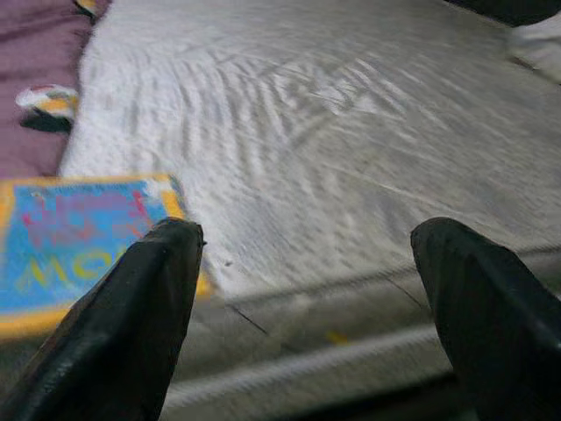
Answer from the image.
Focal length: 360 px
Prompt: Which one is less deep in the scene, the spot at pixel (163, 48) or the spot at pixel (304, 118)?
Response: spot at pixel (304, 118)

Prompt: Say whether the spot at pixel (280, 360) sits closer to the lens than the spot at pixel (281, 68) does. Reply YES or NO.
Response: YES

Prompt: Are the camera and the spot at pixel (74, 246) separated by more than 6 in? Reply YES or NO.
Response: YES

